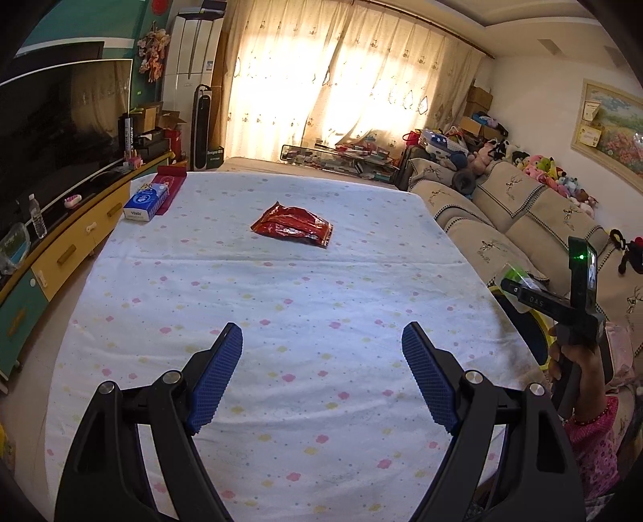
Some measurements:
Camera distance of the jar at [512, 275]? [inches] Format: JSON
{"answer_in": 11.3}
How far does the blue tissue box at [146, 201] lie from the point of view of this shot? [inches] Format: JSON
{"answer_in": 12.1}
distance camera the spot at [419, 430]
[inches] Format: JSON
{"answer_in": 6.5}
